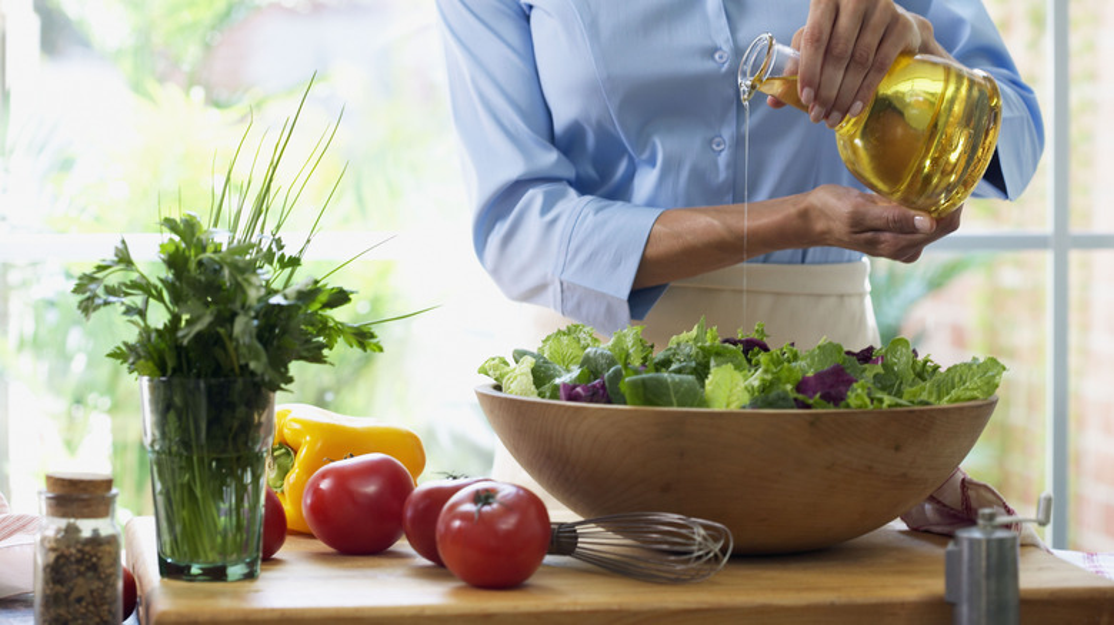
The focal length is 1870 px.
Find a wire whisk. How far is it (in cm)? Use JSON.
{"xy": [646, 545], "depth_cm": 119.0}
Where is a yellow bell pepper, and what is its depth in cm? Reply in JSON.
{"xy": [329, 445], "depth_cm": 145.1}
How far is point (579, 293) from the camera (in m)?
1.580
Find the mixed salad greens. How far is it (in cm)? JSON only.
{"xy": [733, 374], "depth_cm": 116.3}
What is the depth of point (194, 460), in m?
1.102
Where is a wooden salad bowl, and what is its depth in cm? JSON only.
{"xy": [741, 461], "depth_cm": 113.6}
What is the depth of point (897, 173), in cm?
131.5
